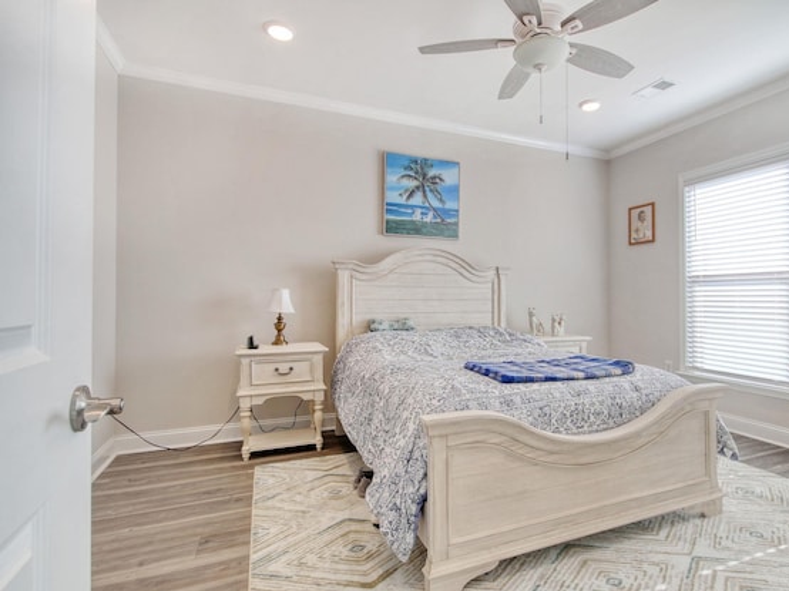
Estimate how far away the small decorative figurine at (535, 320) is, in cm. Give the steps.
Opposite edges: (533, 307), (538, 336)
Actual size ~ 28.4 cm
Size in pixels = sqrt((538 - 533)**2 + (336 - 307)**2) = 29 px
Focal length ~ 420 px
Depth = focal length * actual size / size in pixels = 420 * 28.4 / 29 = 411.3 cm
